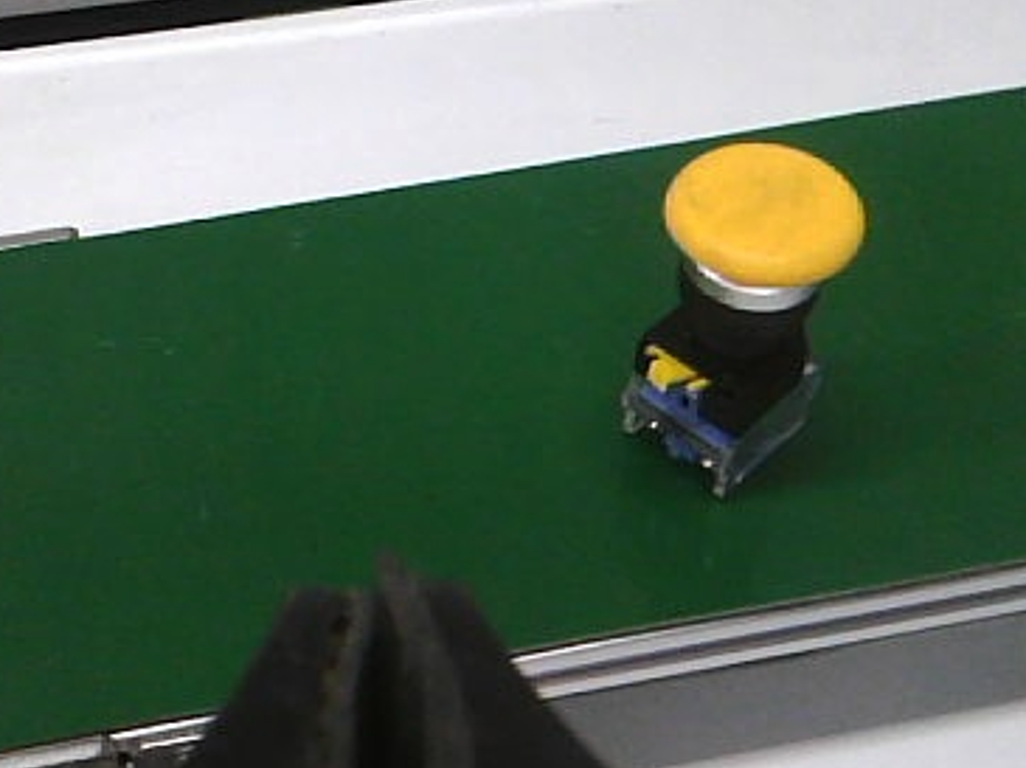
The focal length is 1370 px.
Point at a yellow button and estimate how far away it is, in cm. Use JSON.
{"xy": [760, 212], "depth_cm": 27.3}
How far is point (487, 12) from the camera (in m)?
0.558
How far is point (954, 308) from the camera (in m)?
0.354
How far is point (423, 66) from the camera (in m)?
0.538
